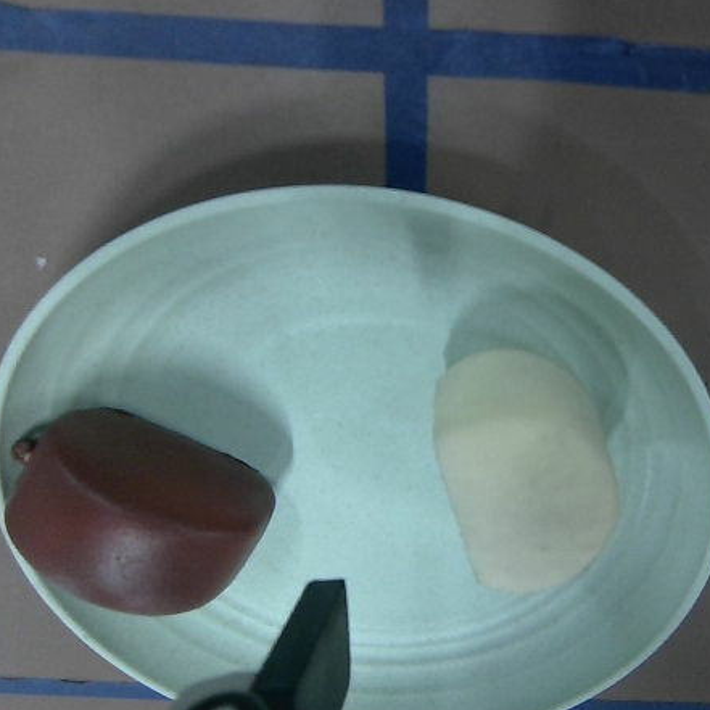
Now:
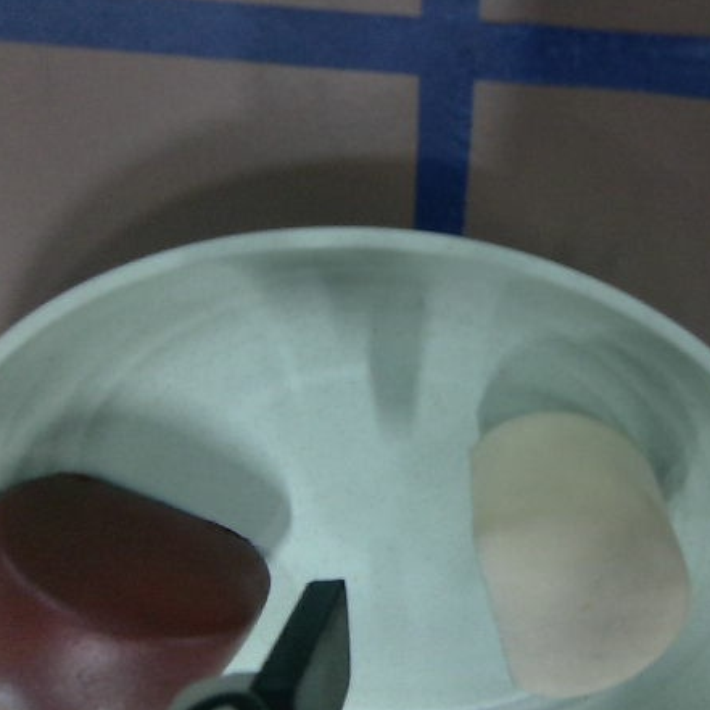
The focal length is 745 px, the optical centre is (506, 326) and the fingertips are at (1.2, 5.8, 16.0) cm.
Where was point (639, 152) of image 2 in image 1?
[563, 129]
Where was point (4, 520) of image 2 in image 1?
[57, 436]
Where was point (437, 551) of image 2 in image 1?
[416, 480]
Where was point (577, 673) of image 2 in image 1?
[527, 565]
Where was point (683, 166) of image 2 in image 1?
[599, 140]
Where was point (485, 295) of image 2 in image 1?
[445, 248]
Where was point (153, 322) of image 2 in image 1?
[178, 275]
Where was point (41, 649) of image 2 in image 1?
[88, 534]
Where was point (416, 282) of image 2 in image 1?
[387, 237]
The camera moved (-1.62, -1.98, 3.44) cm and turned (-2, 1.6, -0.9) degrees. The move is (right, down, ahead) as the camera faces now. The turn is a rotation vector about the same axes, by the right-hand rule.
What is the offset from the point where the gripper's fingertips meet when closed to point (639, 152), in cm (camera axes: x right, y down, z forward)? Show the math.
Match in image 1: (563, 129)
Lens distortion: small
With the camera's turn undone = (563, 129) rotated by (2, -1.6, 0.9) degrees = (546, 102)
Shift in x = 546 − 639 = -93 px
Pixels from centre = 546 − 506 = 40 px
Depth = (focal length × move right − pixels from centre × move ahead) / shift = (745 × (-1.62) − 40 × 3.44) / (-93) = (-1206.9 − 137.6) / (-93) = -1344.5 / (-93) = 14.5 cm
Right of the camera = (x − centre x) × depth / focal length = (639 − 506) × 14.5 / 745 = 2.6 cm
Down from the camera = (y − centre y) × depth / focal length = (152 − 326) × 14.5 / 745 = -3.4 cm
Offset = (right, down, depth) − fingertips = (2.6, -3.4, 14.5) − (1.2, 5.8, 16.0) = (1.4, -9.2, -1.5) cm
Is that point where the fingertips would close? no
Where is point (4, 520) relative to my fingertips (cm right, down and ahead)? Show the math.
Match in image 1: (57, 436)
Lens distortion: small
With the camera's turn undone = (57, 436) rotated by (2, -1.6, 0.9) degrees = (29, 404)
Shift in y = 404 − 520 = -116 px
Pixels from centre = 404 − 326 = 78 px
Depth = (focal length × move down − pixels from centre × move ahead) / shift = (745 × (-1.98) − 78 × 3.44) / (-116) = (-1475.1 − 268.32) / (-116) = -1743.42 / (-116) = 15.0 cm
Right of the camera = (x − centre x) × depth / focal length = (4 − 506) × 15.0 / 745 = -10.1 cm
Down from the camera = (y − centre y) × depth / focal length = (520 − 326) × 15.0 / 745 = 3.9 cm
Offset = (right, down, depth) − fingertips = (-10.1, 3.9, 15.0) − (1.2, 5.8, 16.0) = (-11.3, -1.9, -1.0) cm
Is that point where the fingertips would close? no
